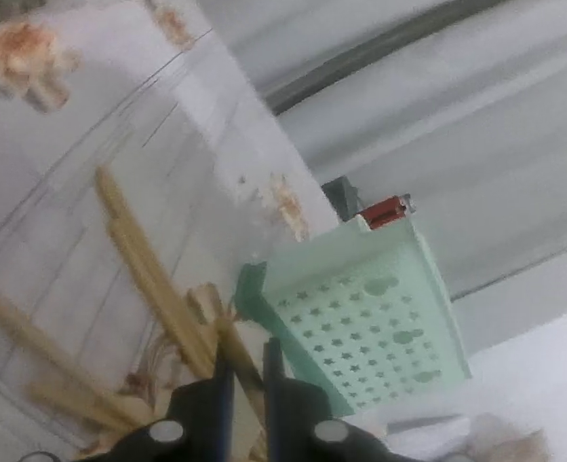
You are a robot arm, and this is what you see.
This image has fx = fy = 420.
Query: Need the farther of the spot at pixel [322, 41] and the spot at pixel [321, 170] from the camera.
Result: spot at pixel [321, 170]
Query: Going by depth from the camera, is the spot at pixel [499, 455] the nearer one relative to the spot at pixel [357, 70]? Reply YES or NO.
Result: NO
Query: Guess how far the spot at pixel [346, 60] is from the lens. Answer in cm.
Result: 105.9
